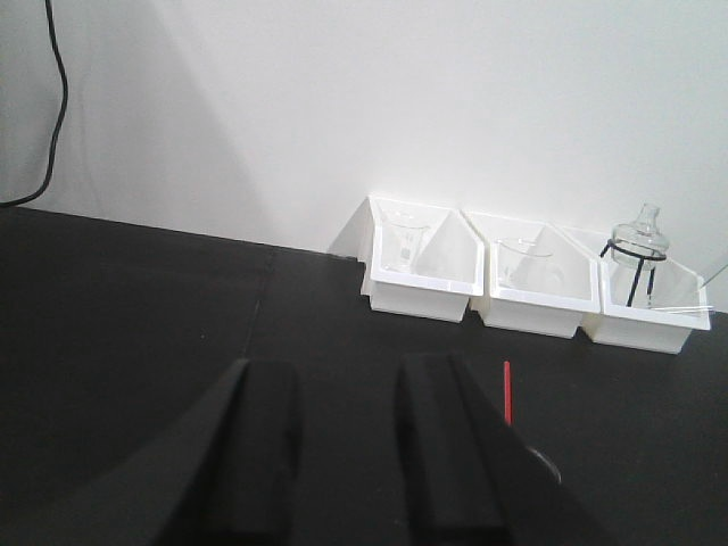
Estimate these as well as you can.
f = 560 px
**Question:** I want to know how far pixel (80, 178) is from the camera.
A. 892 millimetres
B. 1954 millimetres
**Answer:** A.

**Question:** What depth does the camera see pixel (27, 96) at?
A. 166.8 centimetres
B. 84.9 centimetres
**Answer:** B.

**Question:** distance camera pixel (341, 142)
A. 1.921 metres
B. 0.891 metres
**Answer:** B.

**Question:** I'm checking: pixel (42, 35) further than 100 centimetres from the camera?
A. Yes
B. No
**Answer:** B.

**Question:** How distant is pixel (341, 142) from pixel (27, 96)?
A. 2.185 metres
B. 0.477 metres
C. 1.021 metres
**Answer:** B.

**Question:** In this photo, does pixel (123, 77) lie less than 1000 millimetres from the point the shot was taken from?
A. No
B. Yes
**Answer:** B.

